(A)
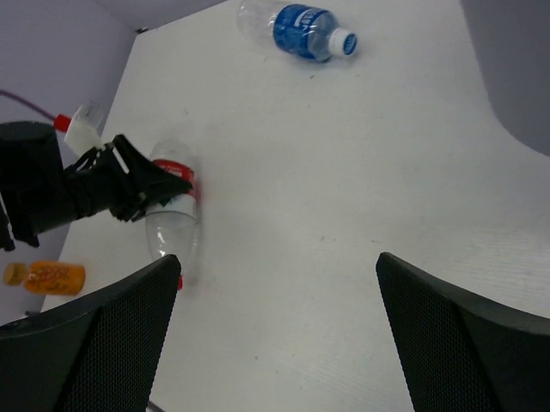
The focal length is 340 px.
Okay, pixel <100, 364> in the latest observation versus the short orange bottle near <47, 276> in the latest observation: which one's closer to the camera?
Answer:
pixel <100, 364> in the latest observation
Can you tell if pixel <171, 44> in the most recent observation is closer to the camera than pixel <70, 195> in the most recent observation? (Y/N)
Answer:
N
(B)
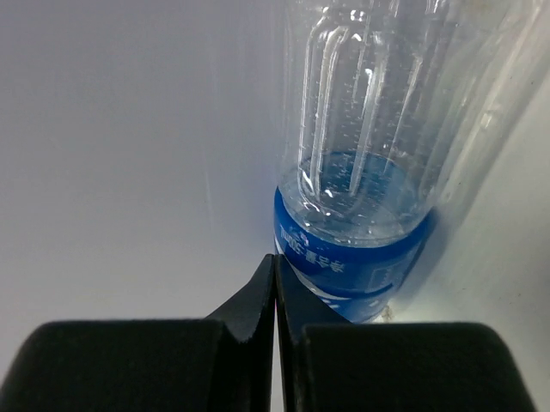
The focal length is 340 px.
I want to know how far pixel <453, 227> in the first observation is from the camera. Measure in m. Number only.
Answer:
0.318
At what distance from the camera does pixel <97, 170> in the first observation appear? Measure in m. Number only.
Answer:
0.415
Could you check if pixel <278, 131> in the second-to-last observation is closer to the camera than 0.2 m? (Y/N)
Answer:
N
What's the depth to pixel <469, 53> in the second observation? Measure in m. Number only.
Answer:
0.099
